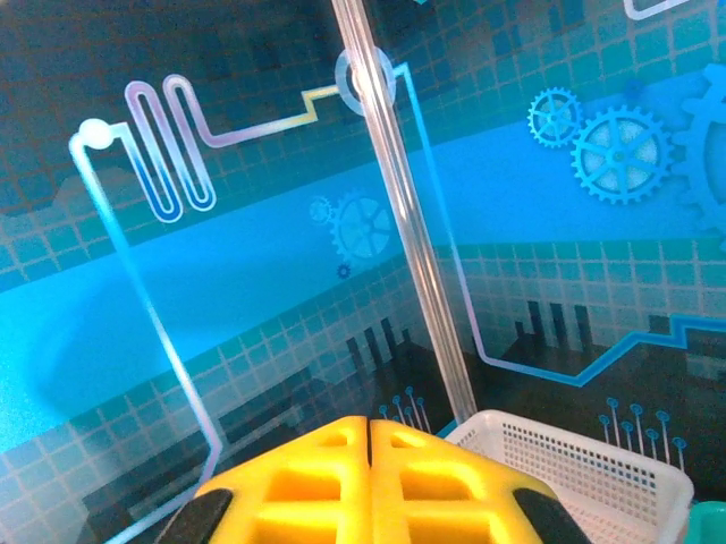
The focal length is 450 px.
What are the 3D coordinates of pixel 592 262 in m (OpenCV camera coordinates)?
(0.334, -0.021, 0.648)

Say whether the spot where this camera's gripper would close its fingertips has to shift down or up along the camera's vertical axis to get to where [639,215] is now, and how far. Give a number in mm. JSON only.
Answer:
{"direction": "up", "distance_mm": 114}

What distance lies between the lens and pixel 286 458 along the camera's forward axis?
0.239 feet

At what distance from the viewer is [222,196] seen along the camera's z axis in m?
0.699

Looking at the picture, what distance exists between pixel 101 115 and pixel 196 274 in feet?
0.832

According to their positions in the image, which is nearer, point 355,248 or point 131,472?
point 131,472

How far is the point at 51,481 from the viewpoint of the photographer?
58.9cm

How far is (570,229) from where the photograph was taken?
2.151ft

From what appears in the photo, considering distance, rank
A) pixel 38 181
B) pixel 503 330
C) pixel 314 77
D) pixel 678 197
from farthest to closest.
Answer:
1. pixel 503 330
2. pixel 314 77
3. pixel 38 181
4. pixel 678 197

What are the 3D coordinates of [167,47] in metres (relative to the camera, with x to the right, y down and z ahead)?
(-0.287, -0.335, 0.641)

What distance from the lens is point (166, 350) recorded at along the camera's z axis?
0.662 metres

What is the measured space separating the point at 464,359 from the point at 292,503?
949mm

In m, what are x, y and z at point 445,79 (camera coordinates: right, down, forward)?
(0.132, -0.321, 0.721)

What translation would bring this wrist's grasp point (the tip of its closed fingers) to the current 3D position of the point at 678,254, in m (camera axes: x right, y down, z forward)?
(0.393, -0.063, 0.459)

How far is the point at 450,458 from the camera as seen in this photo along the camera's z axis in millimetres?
72

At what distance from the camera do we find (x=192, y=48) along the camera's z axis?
0.660 metres

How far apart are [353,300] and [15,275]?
1.683 ft

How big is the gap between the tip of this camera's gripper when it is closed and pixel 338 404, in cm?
77.4

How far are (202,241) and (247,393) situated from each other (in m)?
0.260

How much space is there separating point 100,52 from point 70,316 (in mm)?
360

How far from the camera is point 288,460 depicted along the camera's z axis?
0.237ft

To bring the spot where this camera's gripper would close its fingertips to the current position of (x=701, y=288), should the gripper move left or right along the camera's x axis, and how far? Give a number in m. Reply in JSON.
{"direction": "right", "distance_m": 0.418}

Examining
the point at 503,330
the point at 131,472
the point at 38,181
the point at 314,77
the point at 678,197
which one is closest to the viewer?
the point at 678,197

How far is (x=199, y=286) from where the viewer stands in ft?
2.244

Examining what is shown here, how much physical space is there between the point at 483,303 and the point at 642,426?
12.71 inches

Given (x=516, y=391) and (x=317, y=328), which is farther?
(x=516, y=391)

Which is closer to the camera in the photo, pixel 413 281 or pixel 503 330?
pixel 503 330
